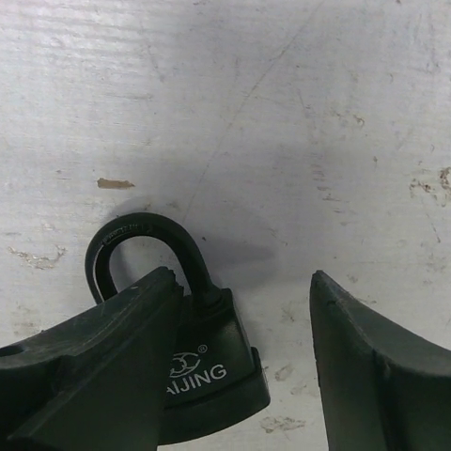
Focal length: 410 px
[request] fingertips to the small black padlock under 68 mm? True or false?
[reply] true
